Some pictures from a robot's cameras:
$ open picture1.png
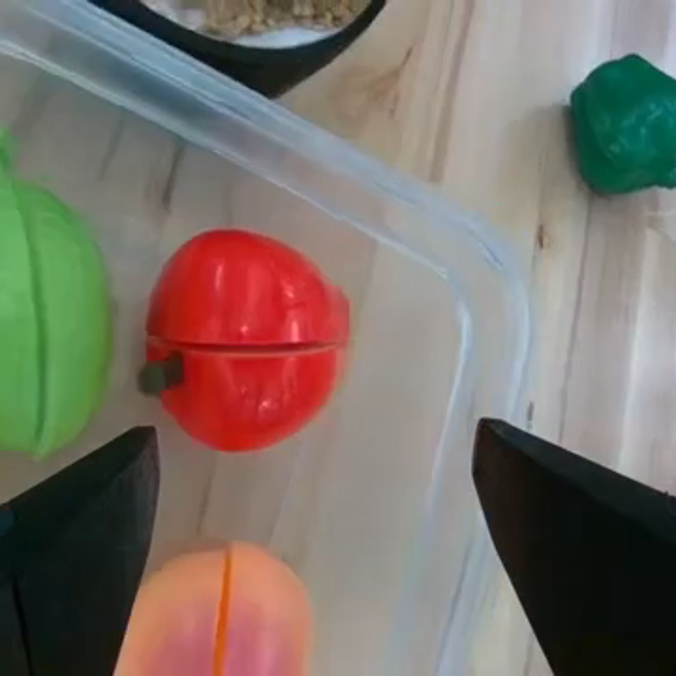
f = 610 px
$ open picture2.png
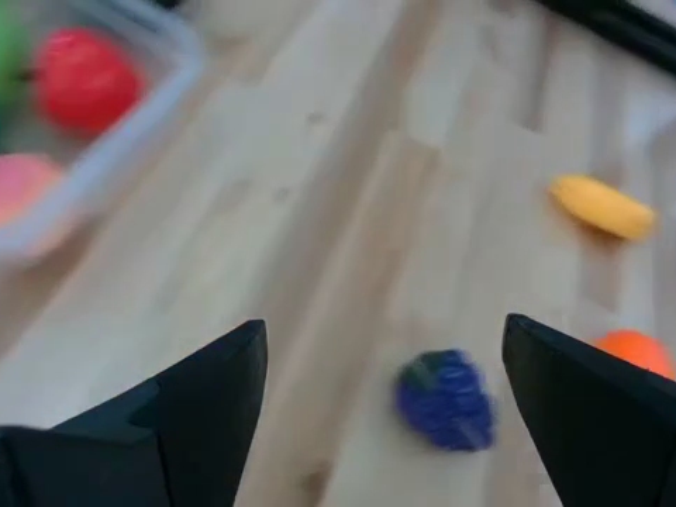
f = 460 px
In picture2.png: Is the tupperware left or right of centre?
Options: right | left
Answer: left
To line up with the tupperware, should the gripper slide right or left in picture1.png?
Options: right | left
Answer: left
